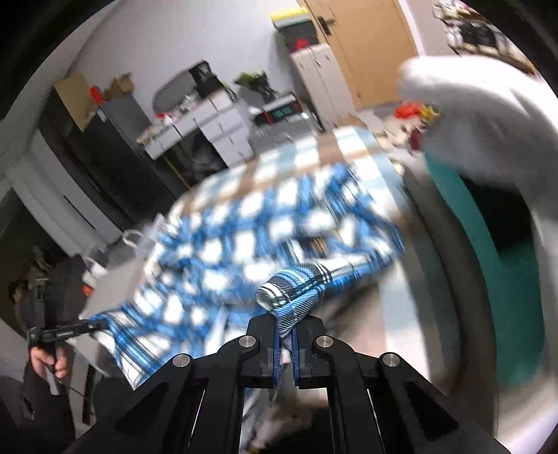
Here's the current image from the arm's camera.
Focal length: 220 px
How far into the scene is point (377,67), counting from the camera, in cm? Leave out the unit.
132.0

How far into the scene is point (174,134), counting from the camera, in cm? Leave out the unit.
144.4

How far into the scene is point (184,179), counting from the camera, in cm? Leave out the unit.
192.8

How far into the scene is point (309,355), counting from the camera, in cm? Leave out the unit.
7.8

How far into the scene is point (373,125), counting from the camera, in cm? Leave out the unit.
142.1

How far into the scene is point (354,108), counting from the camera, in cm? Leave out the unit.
127.8

